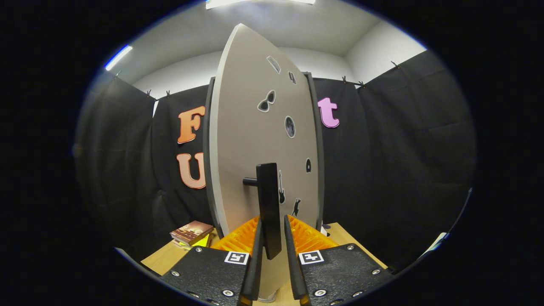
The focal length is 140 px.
The light wooden tabletop at [339, 238] and point [369, 208] sit about 17 inches from each other.
The distance between the lens and the light wooden tabletop at [339, 238] is 24 inches.
The Euclidean distance from the brown book at [192, 232] to point [368, 95] measures 64 inches.
Along the camera's viewing axis, point [320, 88] is 35 inches out.
The brown book at [192, 232] appears at a camera distance of 22 inches.
The distance separating point [363, 154] and point [341, 128] is roughly 11 inches.
